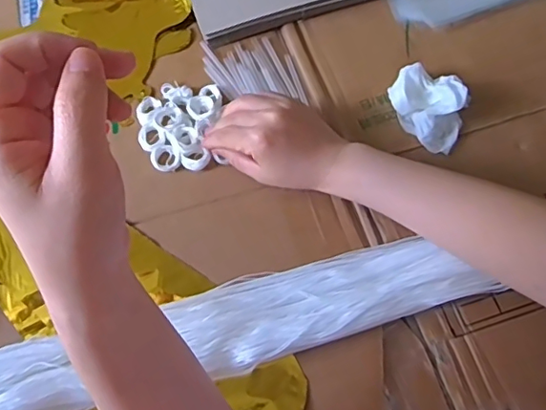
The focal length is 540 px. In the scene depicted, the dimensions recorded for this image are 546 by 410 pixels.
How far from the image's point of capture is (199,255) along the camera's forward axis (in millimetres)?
462

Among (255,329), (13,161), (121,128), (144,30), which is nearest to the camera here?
(13,161)

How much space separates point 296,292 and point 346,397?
0.090 meters

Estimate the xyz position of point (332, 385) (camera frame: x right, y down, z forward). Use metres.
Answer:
(0.047, 0.144, 0.433)

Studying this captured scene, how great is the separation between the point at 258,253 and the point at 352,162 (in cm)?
11.2

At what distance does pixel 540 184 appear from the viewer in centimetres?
49.9

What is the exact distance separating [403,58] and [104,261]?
1.361 ft

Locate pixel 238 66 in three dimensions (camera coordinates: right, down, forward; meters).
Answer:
(-0.035, -0.138, 0.542)

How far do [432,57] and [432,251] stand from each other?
21.6cm

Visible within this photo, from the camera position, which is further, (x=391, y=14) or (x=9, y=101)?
(x=391, y=14)

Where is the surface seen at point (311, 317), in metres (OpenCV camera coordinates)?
(0.030, 0.089, 0.427)

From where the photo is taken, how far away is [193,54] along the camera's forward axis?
54.9 cm

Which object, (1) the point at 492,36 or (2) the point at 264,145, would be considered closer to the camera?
(2) the point at 264,145

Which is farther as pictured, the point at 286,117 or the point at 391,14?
the point at 391,14

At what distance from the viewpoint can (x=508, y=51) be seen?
0.555 metres

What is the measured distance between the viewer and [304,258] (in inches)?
18.45

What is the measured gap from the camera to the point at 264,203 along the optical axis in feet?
1.576

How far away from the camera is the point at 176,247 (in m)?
0.462

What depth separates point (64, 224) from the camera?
211 mm

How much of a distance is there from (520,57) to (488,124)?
0.098 meters

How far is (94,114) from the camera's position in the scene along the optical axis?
21.0 centimetres

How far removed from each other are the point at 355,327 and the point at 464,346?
9.2 cm

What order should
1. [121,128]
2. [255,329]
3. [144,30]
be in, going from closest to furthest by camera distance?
[255,329], [121,128], [144,30]
